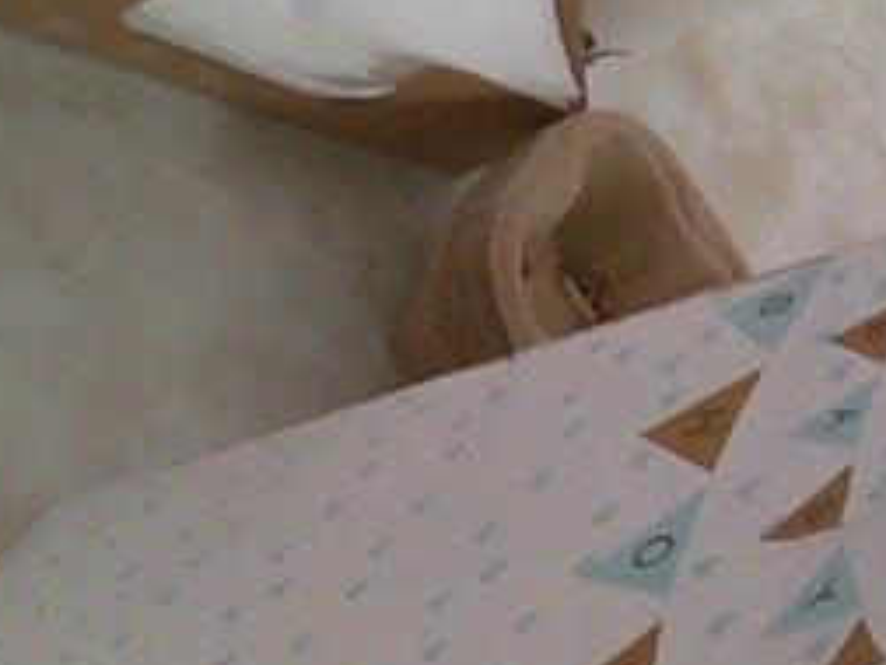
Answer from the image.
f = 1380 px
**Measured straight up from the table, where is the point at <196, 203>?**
It's 0.0 cm up.

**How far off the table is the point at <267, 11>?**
It's 4.2 cm up.

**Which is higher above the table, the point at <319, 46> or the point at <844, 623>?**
It's the point at <844, 623>.

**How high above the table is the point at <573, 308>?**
It's 3.2 cm up.

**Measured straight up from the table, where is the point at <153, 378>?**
Its height is 0.0 cm.

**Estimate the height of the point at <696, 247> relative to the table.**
Its height is 6.9 cm.

